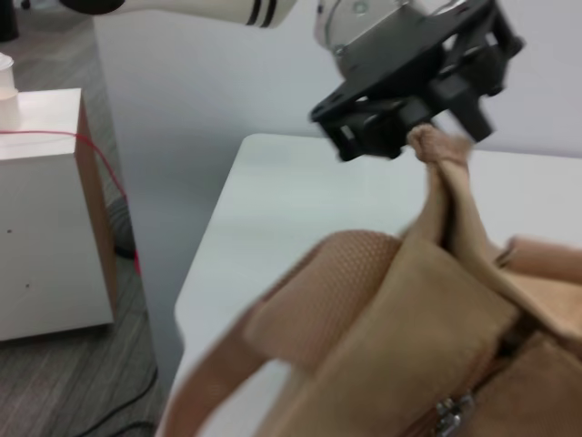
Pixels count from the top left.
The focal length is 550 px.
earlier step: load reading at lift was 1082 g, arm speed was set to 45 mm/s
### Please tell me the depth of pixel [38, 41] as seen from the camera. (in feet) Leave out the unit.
11.4

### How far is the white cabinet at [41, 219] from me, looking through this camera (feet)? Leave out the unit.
4.2

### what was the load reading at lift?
the load reading at lift was 1082 g.

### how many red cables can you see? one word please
one

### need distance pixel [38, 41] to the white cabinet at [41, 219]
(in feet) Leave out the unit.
8.8

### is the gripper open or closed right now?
it's closed on a bit of the tan fabric.

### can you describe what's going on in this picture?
a robot gripper is pinching the top of a tan fabric bag with a zipper and a wide strap, in front of a white table. a white cabinet stands off to the left on a grey floor, with a red cable running past it.

